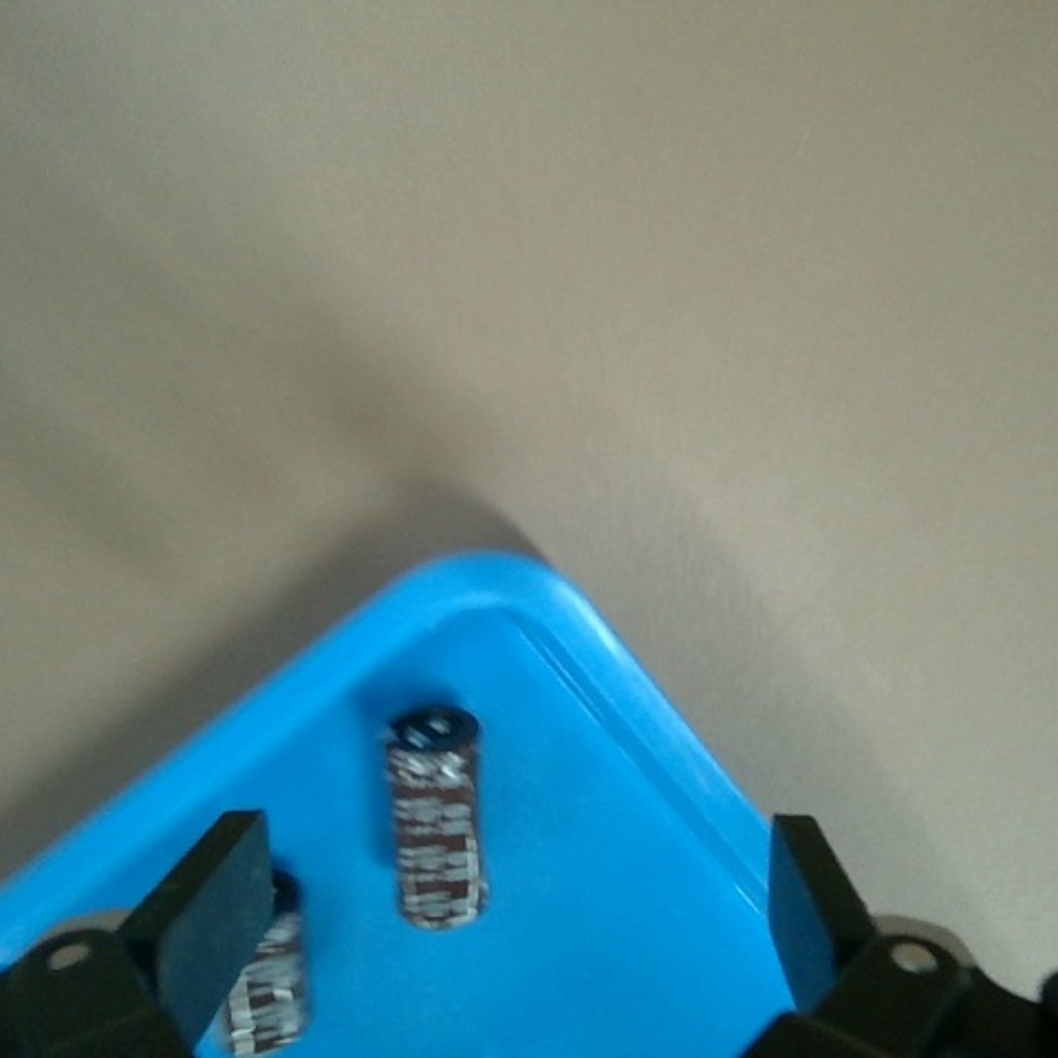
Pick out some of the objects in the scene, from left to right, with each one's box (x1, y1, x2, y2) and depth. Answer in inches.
- small patterned cylinder: [220, 871, 311, 1056], 10.0 in
- small patterned cylinder: [386, 705, 487, 930], 9.7 in

